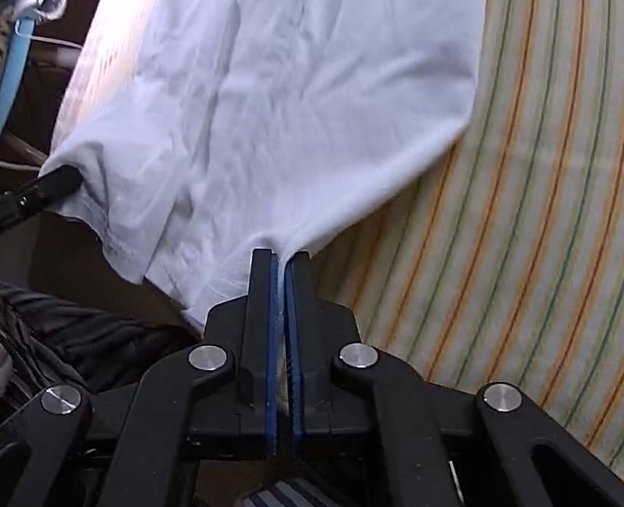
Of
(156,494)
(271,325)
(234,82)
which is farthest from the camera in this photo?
(234,82)

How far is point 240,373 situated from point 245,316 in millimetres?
19

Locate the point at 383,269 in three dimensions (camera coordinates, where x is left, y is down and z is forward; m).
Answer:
(-0.020, 0.005, 0.131)

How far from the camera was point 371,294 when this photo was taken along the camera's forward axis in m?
0.133

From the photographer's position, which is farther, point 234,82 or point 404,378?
point 234,82

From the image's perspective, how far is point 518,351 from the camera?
102 mm

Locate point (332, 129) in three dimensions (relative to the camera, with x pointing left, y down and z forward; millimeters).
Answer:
(-7, -41, 152)

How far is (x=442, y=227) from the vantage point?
121 millimetres

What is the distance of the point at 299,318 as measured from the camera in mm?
100

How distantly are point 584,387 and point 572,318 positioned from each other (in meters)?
0.016

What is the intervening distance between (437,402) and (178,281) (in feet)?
0.480

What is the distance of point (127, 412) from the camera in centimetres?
7.2

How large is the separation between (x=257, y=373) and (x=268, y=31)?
0.154m

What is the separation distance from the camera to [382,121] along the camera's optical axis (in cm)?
13.9

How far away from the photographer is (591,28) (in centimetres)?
9.4

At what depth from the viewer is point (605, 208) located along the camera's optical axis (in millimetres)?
91

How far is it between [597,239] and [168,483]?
96 millimetres

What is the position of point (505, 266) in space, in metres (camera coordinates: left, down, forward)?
(-0.047, 0.005, 0.107)

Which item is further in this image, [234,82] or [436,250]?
[234,82]

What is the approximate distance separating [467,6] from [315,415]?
0.385ft

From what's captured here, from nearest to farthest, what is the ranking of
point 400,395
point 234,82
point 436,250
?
point 400,395, point 436,250, point 234,82

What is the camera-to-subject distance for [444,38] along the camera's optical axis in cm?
12.4
